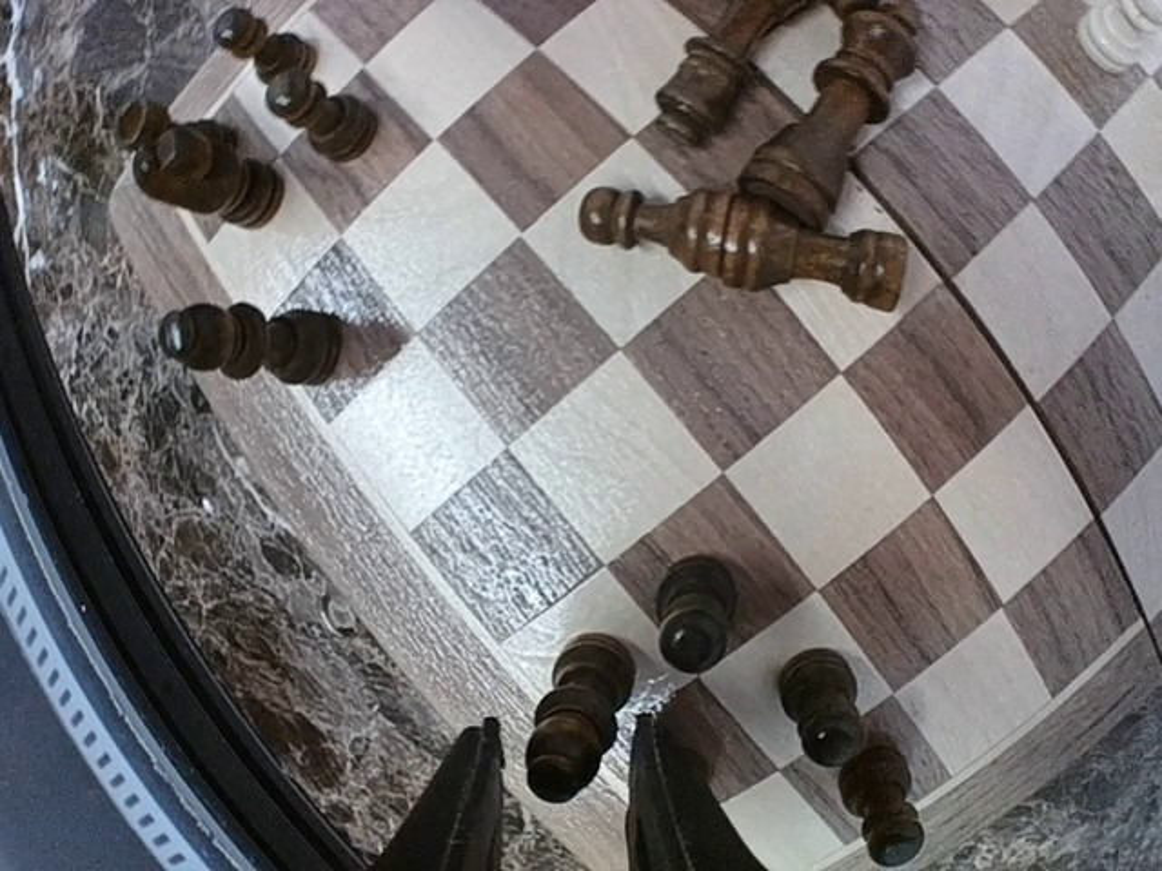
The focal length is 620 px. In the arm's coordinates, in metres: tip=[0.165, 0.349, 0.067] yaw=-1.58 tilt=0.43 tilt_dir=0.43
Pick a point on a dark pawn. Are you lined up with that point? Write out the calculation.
Dark pawn: pixel (574, 733)
Going straight down, the gripper lands at: (566, 752)
Error right in the image ≈ 0.002 m
Error up in the image ≈ 0.005 m
Image right, in the arm's axes = (cos(yaw), sin(yaw)) = (cos(-1.58), sin(-1.58)) = (-0.009, -1.000)
Image up, in the arm's axes = (-sin(yaw), cos(yaw)) = (1.000, -0.009)
Move = error right × image right + error up × image up = 0.002 × (-0.009, -1.000) + 0.005 × (1.000, -0.009) = (0.005, -0.002) m
Target = tip + move = (0.165, 0.349) + (0.005, -0.002) = (0.170, 0.347) m
Length of the move = √(0.005² + (-0.002)²) = 0.005 m
Lined up (within 0.02 m)? 0.005 < 0.02, so yes
